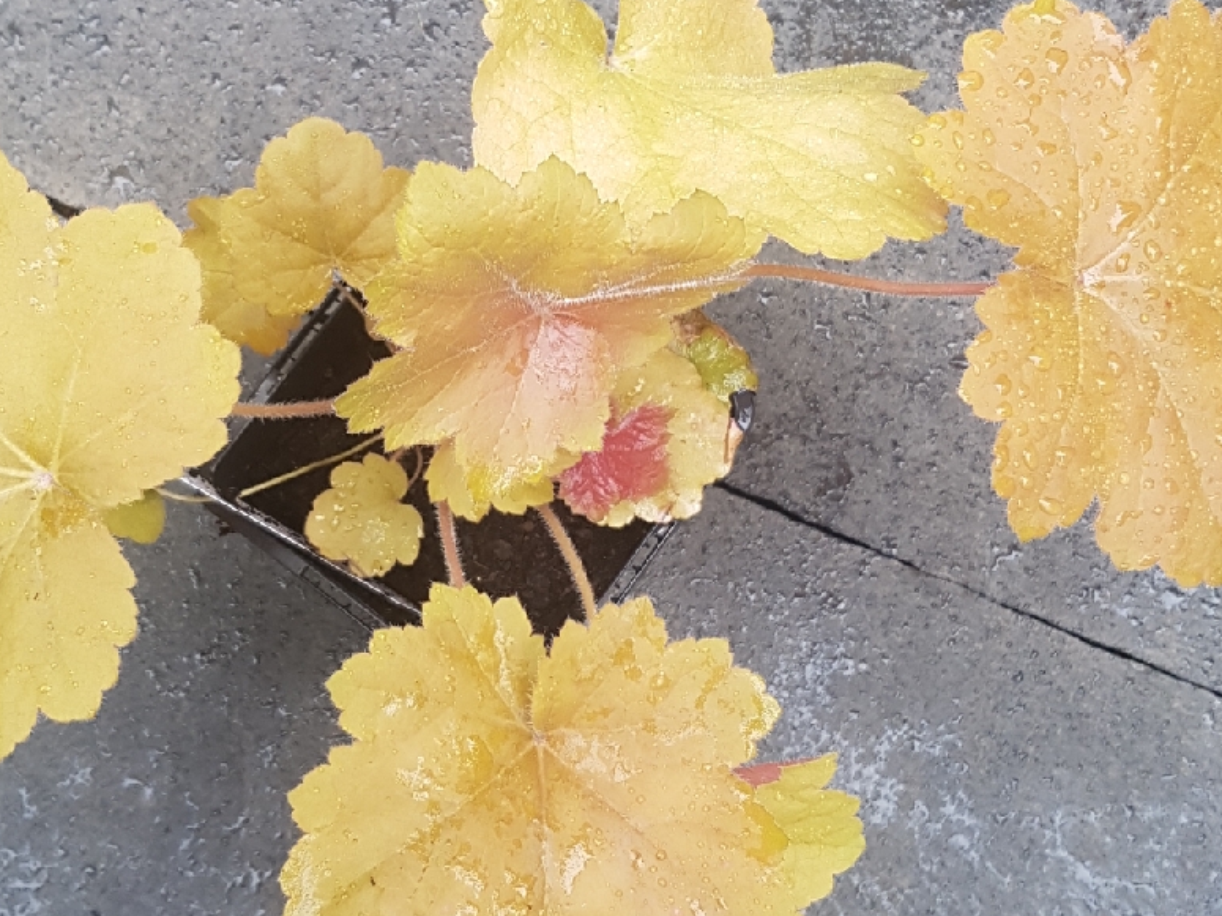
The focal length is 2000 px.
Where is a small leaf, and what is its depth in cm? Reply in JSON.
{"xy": [1139, 281], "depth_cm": 34.4}
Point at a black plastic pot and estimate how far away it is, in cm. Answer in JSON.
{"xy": [404, 585], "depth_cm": 45.2}
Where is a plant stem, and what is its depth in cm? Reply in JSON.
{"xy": [866, 282], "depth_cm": 37.2}
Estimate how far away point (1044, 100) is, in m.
0.34
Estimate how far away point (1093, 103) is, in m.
0.34
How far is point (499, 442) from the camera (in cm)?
33.6
